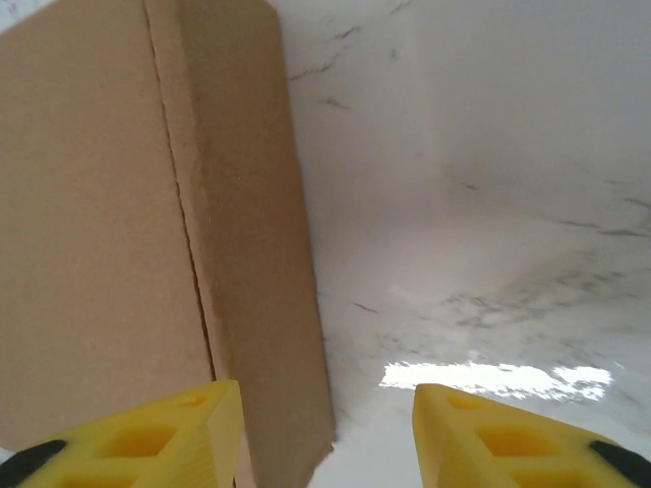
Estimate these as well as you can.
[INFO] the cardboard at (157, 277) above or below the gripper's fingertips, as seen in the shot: Above.
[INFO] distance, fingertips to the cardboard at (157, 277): 0.058 m.
